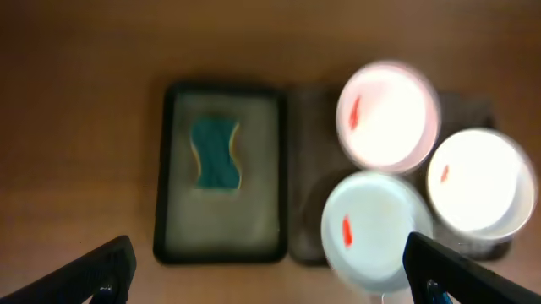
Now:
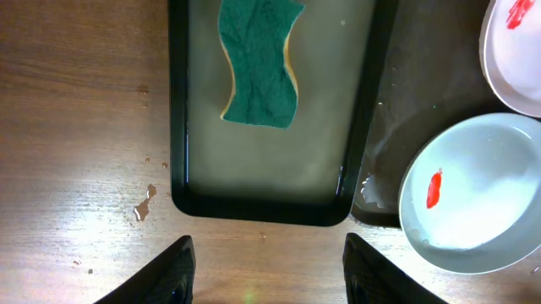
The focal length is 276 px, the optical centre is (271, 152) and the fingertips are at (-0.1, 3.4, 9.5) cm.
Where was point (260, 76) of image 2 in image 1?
[215, 162]
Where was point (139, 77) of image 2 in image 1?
[134, 174]
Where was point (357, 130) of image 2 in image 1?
[283, 195]
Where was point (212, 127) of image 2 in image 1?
[184, 201]
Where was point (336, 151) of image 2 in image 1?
[273, 212]
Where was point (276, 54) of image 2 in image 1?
[225, 149]
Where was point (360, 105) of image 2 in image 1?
[282, 178]
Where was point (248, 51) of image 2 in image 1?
[208, 148]
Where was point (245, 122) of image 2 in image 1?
[207, 188]
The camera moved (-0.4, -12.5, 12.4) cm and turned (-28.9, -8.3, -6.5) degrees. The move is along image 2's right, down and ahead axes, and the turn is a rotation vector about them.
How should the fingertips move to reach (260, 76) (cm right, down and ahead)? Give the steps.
Match in image 1: (215, 162)
Lens distortion: small
Without the rotation = (215, 162) rotated by (28.9, 8.3, 6.5) degrees = (260, 9)
Shift in y = 9 − 76 = -67 px
Pixels from centre = 9 − 152 = -143 px
Depth = (focal length × move down − pixels from centre × move ahead) / shift = (276 × (-12.5) − (-143) × 12.4) / (-67) = (-3450 − (-1773.2)) / (-67) = -1676.8 / (-67) = 25.0 cm
Right of the camera = (x − centre x) × depth / focal length = (260 − 271) × 25.0 / 276 = -1.0 cm
Down from the camera = (y − centre y) × depth / focal length = (76 − 152) × 25.0 / 276 = -6.9 cm
From the fingertips = (right, down, depth) − fingertips = (-1.0, -6.9, 25.0) − (-0.1, 3.4, 9.5) = (-0.9, -10.3, 15.5) cm
Between the fingers? no
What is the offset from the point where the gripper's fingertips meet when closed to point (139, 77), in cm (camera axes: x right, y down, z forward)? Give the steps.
Match in image 1: (134, 174)
Lens distortion: small
Without the rotation = (134, 174) rotated by (28.9, 8.3, 6.5) degrees = (177, 15)
Shift in y = 15 − 77 = -62 px
Pixels from centre = 15 − 152 = -137 px
Depth = (focal length × move down − pixels from centre × move ahead) / shift = (276 × (-12.5) − (-137) × 12.4) / (-62) = (-3450 − (-1698.8)) / (-62) = -1751.2 / (-62) = 28.2 cm
Right of the camera ≈ -13.6 cm
Down from the camera ≈ -7.8 cm
From the fingertips = (right, down, depth) − fingertips = (-13.6, -7.8, 28.2) − (-0.1, 3.4, 9.5) = (-13.5, -11.2, 18.7) cm
Between the fingers? no
